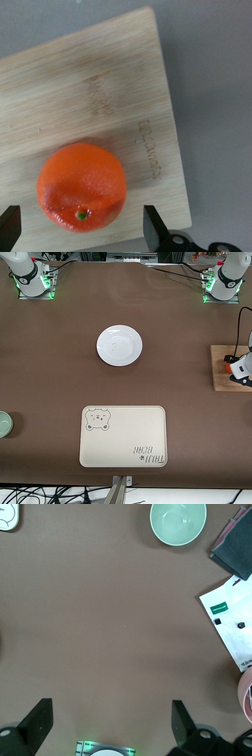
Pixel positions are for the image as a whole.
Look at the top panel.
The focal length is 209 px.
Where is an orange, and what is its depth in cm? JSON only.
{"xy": [82, 186], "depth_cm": 15.2}
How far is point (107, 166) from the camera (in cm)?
16.1
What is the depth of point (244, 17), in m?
0.158
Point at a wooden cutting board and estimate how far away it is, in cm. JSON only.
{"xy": [56, 97], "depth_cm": 17.3}
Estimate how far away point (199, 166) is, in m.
0.220
